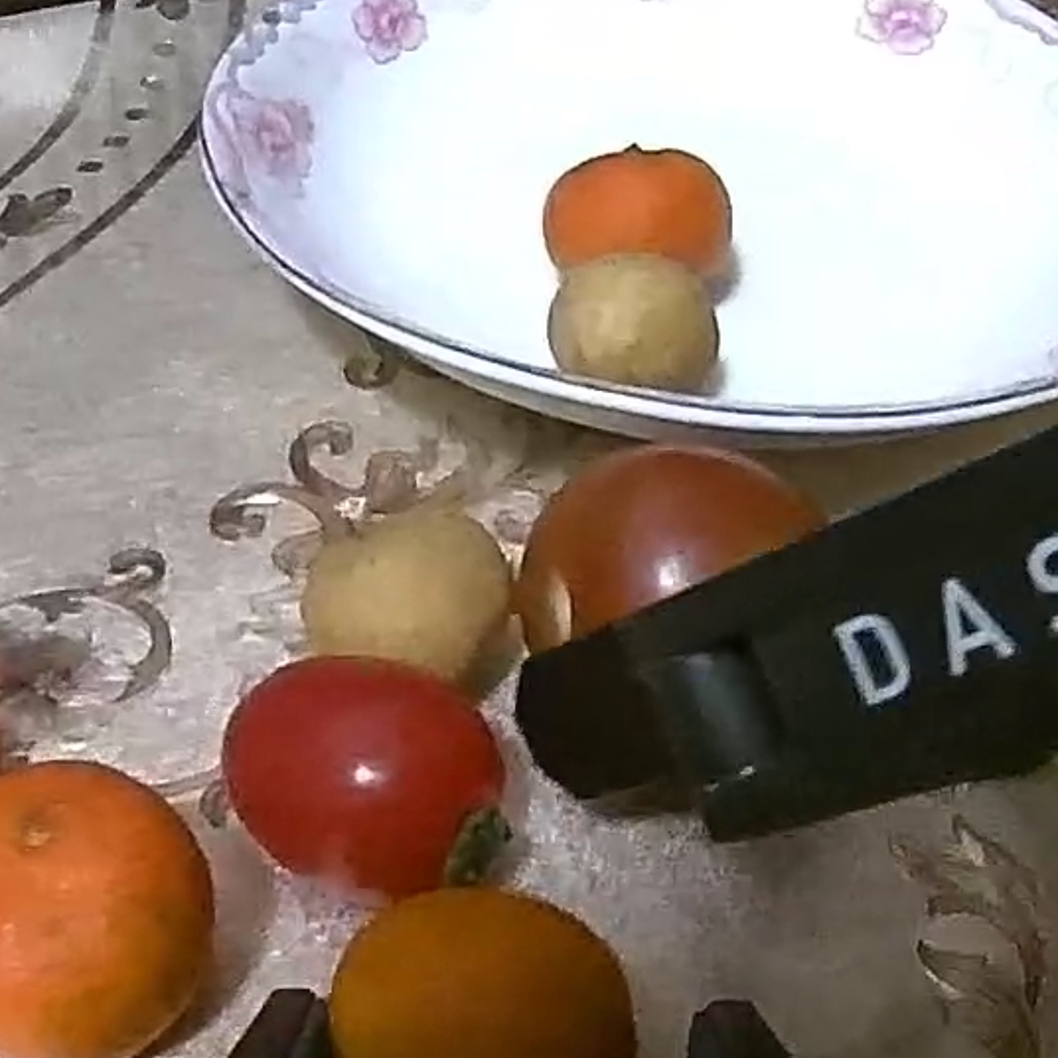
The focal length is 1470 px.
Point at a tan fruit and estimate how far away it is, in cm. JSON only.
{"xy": [407, 595], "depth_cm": 18.6}
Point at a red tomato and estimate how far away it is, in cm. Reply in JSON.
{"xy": [364, 776], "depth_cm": 16.6}
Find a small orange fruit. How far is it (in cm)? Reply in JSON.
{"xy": [482, 1029], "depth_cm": 14.3}
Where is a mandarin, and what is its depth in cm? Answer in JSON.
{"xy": [62, 914], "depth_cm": 14.8}
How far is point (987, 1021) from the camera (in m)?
0.17
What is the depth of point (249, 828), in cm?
17.1
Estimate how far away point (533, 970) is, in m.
0.15
